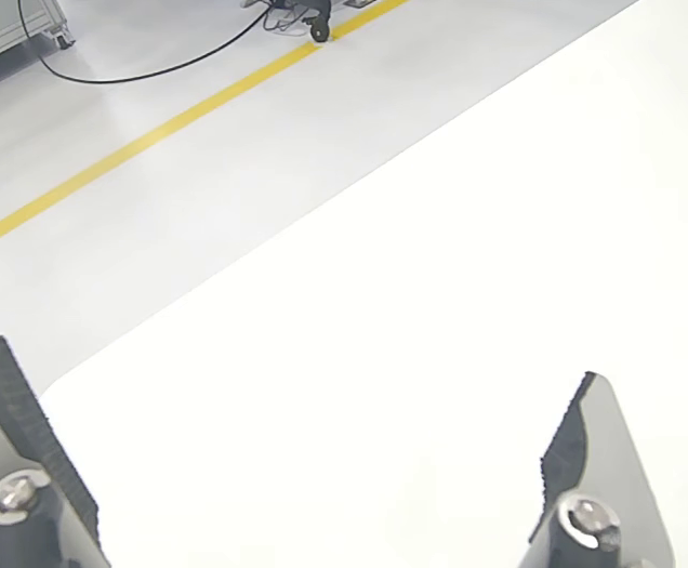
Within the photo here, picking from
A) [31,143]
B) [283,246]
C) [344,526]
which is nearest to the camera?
[344,526]

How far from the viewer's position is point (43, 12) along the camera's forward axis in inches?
97.23

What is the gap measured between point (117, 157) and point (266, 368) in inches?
65.36

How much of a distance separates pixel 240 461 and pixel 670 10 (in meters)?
0.592

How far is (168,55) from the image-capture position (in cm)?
225.3

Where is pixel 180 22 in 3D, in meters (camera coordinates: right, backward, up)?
(-0.764, -2.504, 1.216)

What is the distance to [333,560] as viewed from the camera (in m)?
0.227

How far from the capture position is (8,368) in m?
0.094

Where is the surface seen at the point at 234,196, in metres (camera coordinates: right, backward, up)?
(-0.308, -1.476, 0.243)

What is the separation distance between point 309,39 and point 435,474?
2136 mm

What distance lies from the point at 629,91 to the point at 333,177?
1.048 metres

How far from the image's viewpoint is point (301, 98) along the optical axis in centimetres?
179.8

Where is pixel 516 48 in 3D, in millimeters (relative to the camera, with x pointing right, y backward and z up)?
(558, -1798, 761)

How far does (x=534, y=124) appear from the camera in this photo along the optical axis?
1.435ft

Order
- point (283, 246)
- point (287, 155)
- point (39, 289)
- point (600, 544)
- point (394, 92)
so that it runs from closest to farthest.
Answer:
1. point (600, 544)
2. point (283, 246)
3. point (39, 289)
4. point (287, 155)
5. point (394, 92)

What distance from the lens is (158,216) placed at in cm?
146.9

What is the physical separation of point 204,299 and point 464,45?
70.53 inches

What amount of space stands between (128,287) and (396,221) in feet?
3.528

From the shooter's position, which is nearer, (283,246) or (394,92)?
(283,246)

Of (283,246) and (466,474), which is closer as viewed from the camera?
(466,474)

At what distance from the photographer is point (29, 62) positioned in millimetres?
2530

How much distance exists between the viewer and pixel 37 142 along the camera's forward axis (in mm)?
1916

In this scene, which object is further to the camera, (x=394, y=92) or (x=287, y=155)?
(x=394, y=92)
